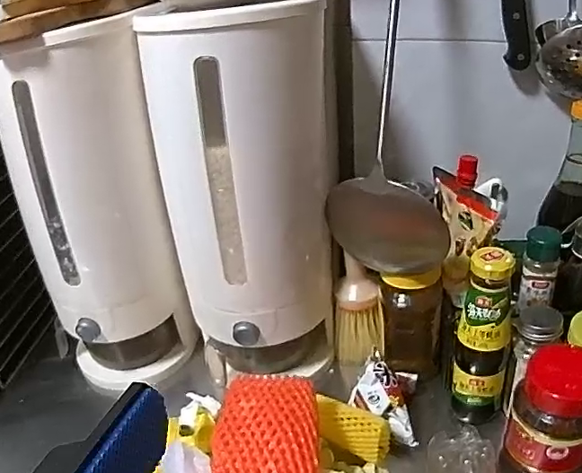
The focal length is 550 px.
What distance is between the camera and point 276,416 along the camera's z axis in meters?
0.40

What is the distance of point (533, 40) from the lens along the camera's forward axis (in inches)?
20.33

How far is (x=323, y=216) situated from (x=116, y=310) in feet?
0.77

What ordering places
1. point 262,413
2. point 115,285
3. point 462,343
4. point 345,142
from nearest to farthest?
point 262,413 < point 462,343 < point 115,285 < point 345,142

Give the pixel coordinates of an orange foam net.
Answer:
[259, 466]

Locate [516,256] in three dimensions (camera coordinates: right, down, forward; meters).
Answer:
(0.250, 0.022, 0.579)

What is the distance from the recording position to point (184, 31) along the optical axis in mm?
395

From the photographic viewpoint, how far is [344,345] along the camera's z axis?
0.60 m

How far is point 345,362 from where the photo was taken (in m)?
0.61

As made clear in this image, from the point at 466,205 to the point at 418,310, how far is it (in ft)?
0.37

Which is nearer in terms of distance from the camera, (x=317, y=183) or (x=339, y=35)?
(x=317, y=183)

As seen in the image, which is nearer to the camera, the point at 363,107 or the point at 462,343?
the point at 462,343

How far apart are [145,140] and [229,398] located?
0.25 meters

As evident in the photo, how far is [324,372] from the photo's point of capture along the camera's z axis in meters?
0.60

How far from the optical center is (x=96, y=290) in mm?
530

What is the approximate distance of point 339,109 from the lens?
605mm

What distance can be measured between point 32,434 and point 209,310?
0.26m

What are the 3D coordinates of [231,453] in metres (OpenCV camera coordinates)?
(-0.047, 0.155, 0.377)
